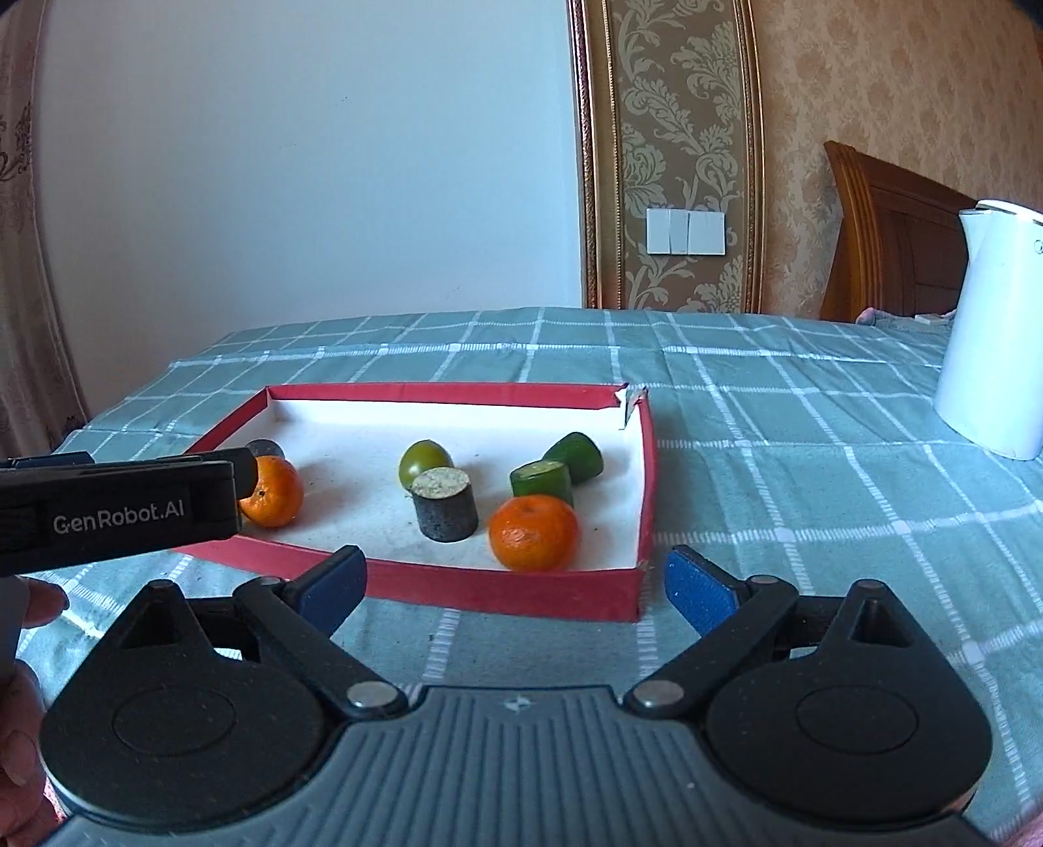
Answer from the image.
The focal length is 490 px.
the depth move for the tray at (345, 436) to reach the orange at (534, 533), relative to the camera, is closer
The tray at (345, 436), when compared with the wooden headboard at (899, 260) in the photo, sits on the left.
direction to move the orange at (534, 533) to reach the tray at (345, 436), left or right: left
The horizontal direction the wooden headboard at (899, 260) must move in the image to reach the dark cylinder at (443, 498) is left.
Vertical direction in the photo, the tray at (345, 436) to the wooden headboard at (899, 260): up.
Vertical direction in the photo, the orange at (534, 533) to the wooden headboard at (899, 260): up.
